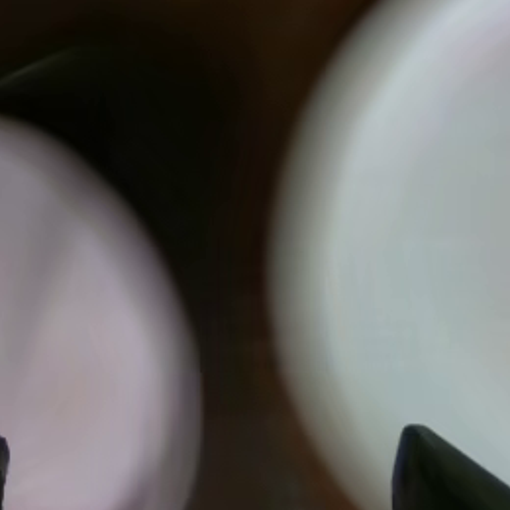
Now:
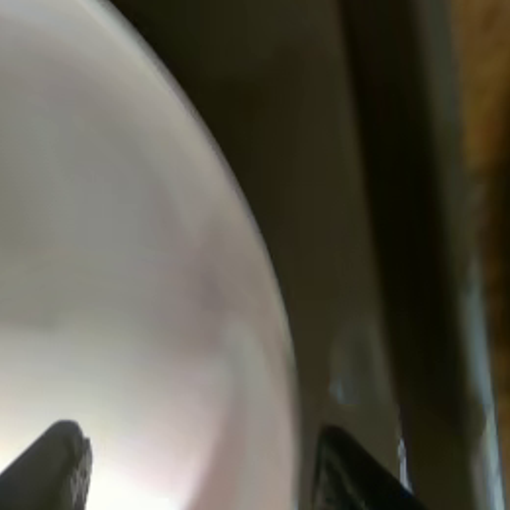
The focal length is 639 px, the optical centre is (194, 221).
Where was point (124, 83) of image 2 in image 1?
[62, 224]
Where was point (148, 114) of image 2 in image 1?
[74, 237]
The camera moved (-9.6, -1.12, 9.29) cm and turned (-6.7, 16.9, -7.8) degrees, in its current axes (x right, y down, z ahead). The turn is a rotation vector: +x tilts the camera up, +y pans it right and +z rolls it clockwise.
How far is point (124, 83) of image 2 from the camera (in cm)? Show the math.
Same point in image 1: (62, 224)
Lens distortion: small
Without the rotation = (62, 224) rotated by (6.7, -16.9, 7.8) degrees = (-149, 110)
Disparity in x = -149 - 124 = -273 px
Pixels from centre = -149 - 194 = -343 px
Depth = (focal length * move right - pixels from centre * move ahead) / disparity = (639 * (-9.6) - (-343) * 9.29) / (-273) = (-6134.4 - (-3186.47)) / (-273) = -2947.93 / (-273) = 10.8 cm
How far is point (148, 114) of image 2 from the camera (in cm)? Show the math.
Same point in image 1: (74, 237)
Lens distortion: small
Without the rotation = (74, 237) rotated by (6.7, -16.9, 7.8) degrees = (-136, 127)
Disparity in x = -136 - 148 = -284 px
Pixels from centre = -136 - 194 = -330 px
Depth = (focal length * move right - pixels from centre * move ahead) / disparity = (639 * (-9.6) - (-330) * 9.29) / (-284) = (-6134.4 - (-3065.7)) / (-284) = -3068.7 / (-284) = 10.8 cm
